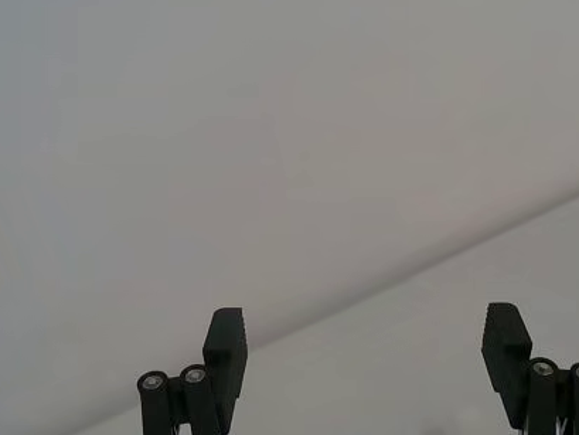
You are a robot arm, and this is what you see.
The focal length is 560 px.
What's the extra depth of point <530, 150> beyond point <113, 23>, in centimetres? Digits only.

15.4

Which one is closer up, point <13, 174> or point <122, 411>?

point <13, 174>

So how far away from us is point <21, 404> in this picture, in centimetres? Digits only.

41.5

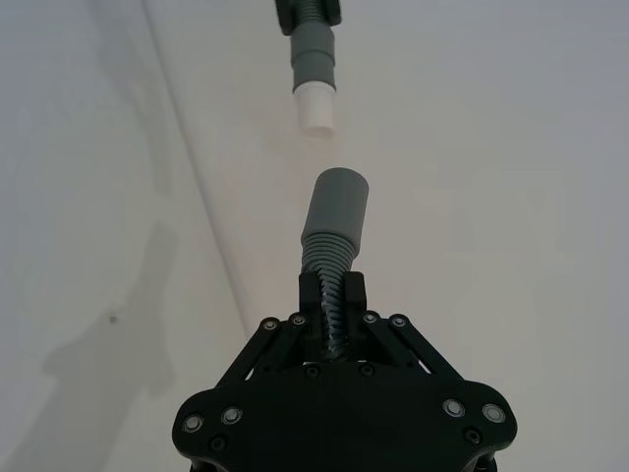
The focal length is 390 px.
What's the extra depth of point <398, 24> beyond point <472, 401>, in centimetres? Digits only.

30.2

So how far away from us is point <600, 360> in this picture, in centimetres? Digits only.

36.6

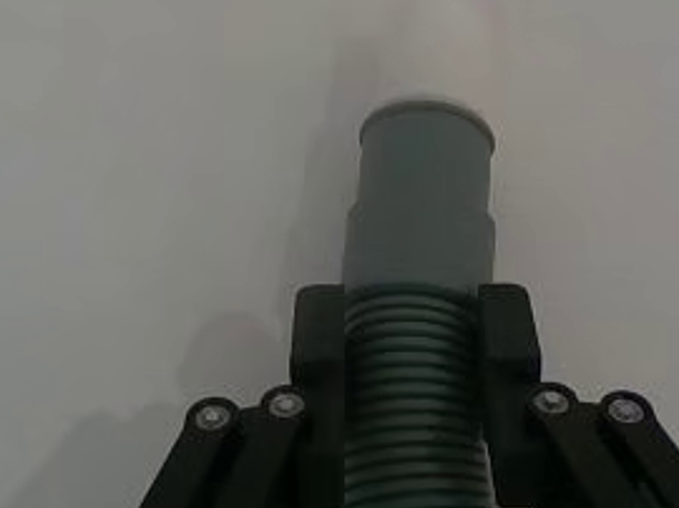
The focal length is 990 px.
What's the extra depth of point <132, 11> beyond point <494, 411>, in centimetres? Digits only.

12.7

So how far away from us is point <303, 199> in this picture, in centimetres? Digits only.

23.3

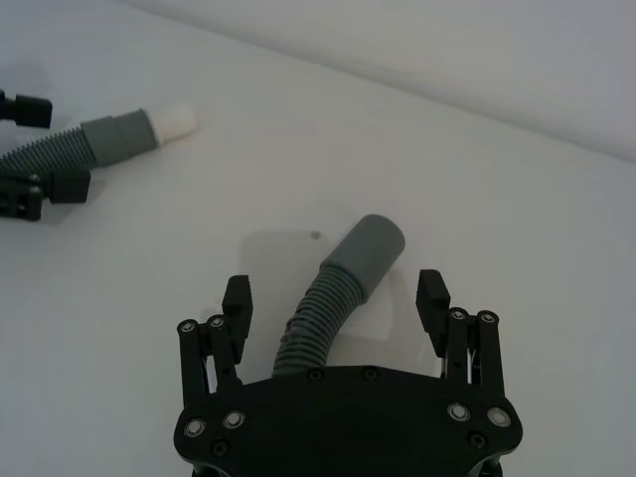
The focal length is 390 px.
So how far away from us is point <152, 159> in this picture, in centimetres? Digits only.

27.9

